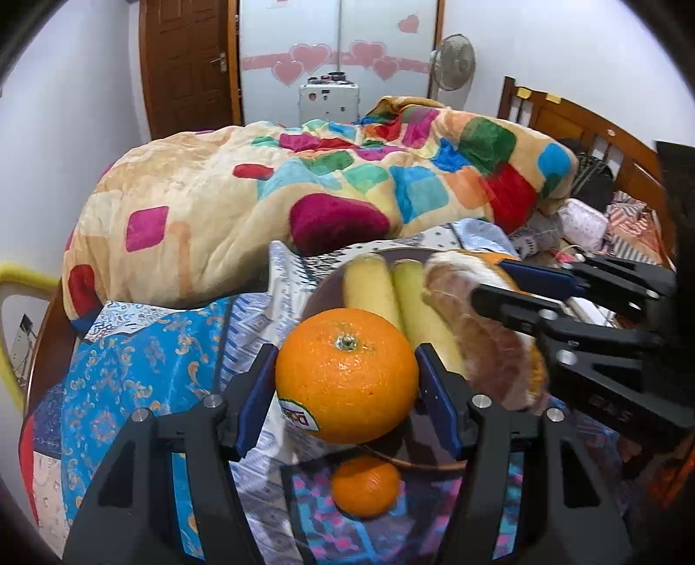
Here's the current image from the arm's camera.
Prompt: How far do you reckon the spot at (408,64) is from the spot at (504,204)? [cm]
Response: Approx. 178.9 centimeters

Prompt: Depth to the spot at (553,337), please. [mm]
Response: Approx. 87 millimeters

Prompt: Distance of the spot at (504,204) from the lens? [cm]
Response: Approx. 48.5 centimeters

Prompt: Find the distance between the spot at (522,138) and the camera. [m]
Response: Approx. 0.453 meters

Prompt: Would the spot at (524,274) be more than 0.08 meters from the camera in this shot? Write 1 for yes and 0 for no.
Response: 1

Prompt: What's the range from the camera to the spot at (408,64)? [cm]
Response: Approx. 149.0 centimeters

